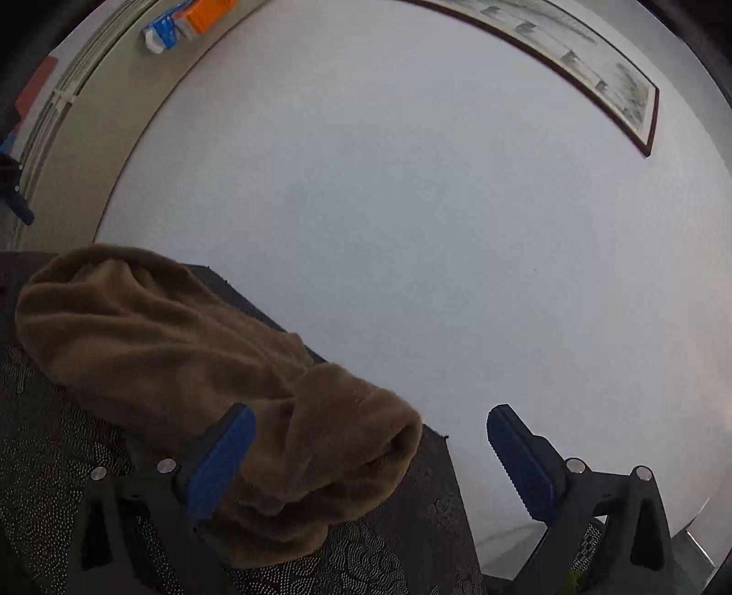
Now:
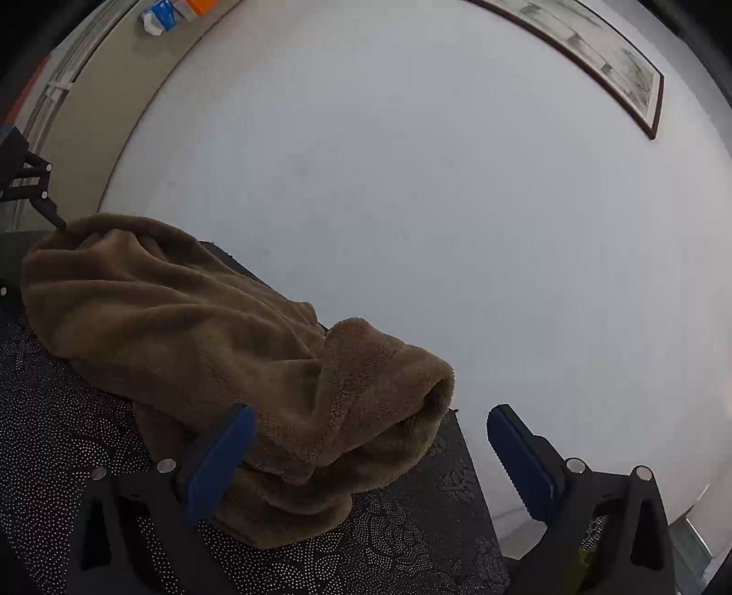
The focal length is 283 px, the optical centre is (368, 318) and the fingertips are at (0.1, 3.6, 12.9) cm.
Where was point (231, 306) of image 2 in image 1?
[214, 346]
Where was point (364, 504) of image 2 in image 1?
[343, 532]
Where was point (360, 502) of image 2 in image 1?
[338, 530]
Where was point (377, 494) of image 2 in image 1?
[356, 522]
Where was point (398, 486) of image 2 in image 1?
[376, 516]
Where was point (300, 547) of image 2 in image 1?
[277, 569]
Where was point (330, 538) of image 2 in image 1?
[306, 562]
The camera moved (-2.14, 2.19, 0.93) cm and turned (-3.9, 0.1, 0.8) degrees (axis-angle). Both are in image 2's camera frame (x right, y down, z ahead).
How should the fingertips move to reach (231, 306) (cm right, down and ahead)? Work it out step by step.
Match in image 1: (214, 346)
Lens distortion: too large to triangulate
Estimated depth ~ 19.8 cm
Right of the camera ~ -10.4 cm
Down from the camera ~ -0.9 cm
Offset = (right, down, depth) - fingertips = (-10.4, -0.9, 19.8) - (0.1, 3.6, 12.9) = (-10.5, -4.5, 6.9) cm
Between the fingers? no
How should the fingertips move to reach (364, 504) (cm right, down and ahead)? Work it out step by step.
Match in image 1: (343, 532)
Lens distortion: too large to triangulate
Estimated depth ~ 25.7 cm
Right of the camera ~ -0.4 cm
Down from the camera ~ 19.9 cm
Offset = (right, down, depth) - fingertips = (-0.4, 19.9, 25.7) - (0.1, 3.6, 12.9) = (-0.5, 16.3, 12.8) cm
Between the fingers? no
